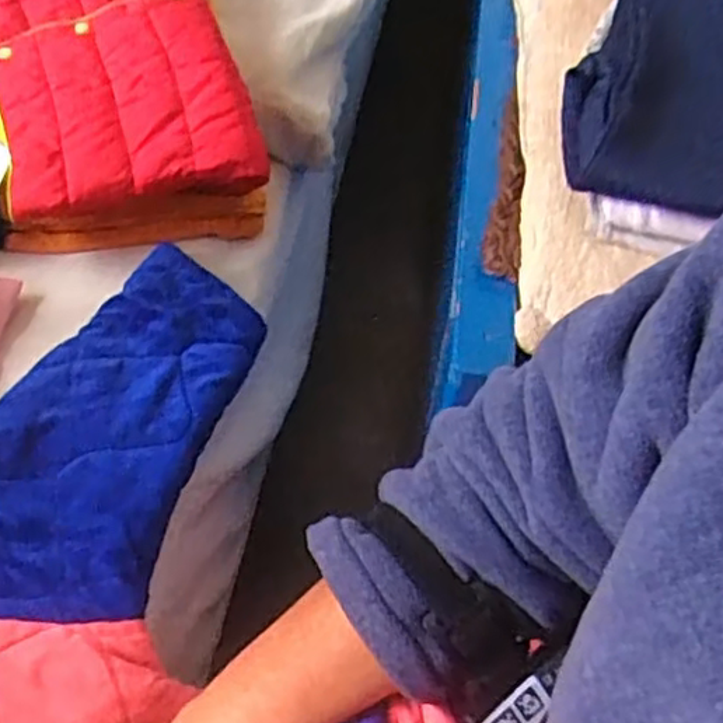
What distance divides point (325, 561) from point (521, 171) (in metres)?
0.385

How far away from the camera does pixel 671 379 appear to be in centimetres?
30.5

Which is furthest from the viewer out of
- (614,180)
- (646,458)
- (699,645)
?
(614,180)

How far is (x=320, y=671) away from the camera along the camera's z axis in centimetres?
41.0

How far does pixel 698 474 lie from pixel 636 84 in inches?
18.86

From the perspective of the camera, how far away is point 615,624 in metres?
0.271

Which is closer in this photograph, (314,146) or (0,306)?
(0,306)

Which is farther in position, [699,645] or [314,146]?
[314,146]

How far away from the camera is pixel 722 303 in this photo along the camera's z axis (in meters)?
0.293

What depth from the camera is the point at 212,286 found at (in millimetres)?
655

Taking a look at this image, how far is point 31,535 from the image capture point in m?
0.486

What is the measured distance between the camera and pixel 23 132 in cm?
63.5

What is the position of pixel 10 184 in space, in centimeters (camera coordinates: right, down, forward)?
(-26.0, -13.1, 60.1)

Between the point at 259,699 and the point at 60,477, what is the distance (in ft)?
0.649

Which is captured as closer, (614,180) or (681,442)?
(681,442)

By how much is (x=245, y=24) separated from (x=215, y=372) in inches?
16.28

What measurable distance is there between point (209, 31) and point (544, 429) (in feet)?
1.588

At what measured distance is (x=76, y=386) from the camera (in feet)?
1.811

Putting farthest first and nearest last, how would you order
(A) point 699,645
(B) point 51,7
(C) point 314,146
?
(C) point 314,146, (B) point 51,7, (A) point 699,645

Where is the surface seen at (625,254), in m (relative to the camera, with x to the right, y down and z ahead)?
(0.174, -0.071, 0.607)

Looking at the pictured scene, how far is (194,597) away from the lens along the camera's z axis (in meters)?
0.603

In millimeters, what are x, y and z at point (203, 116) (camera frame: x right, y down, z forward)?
(-126, -192, 663)

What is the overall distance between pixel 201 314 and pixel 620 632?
42.9 cm
